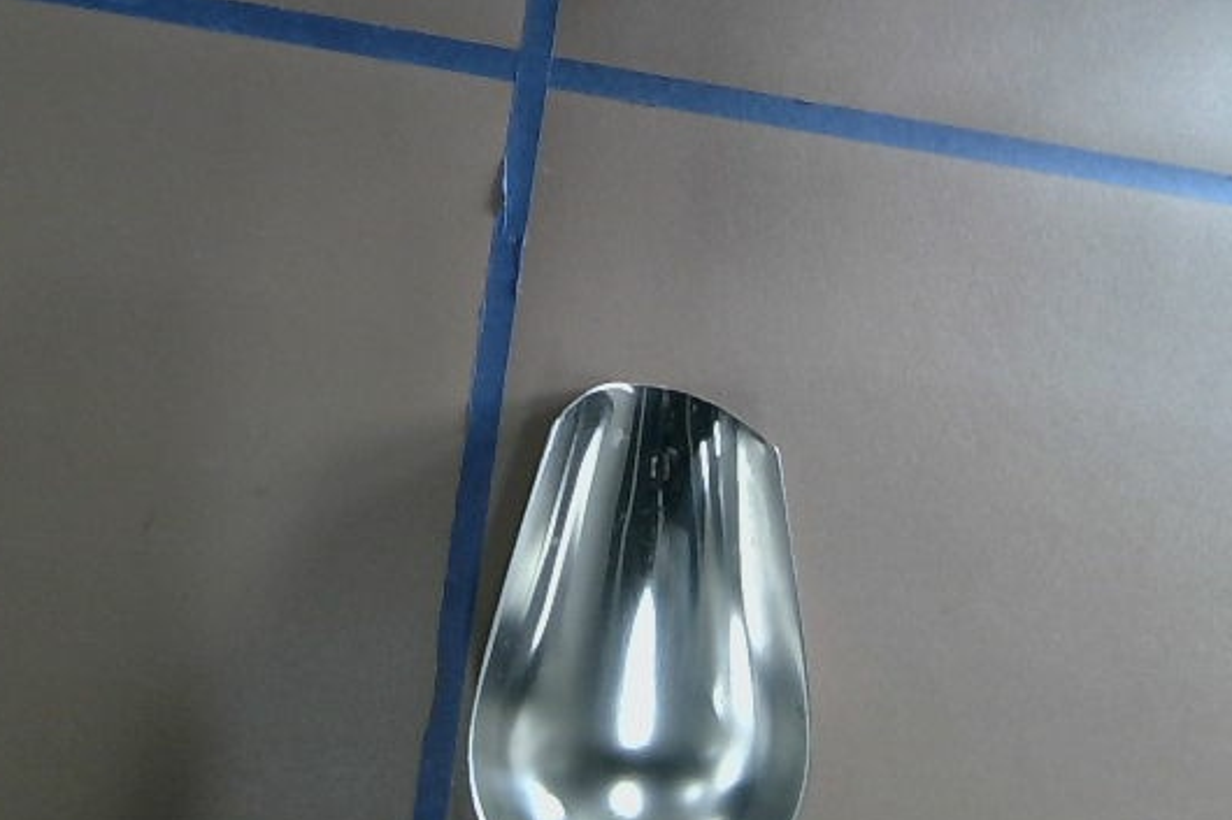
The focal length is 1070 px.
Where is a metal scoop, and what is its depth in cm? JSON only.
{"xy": [672, 749], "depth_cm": 31.4}
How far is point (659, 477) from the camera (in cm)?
31.8
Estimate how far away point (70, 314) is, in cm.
31.4
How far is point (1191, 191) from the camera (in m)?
0.361
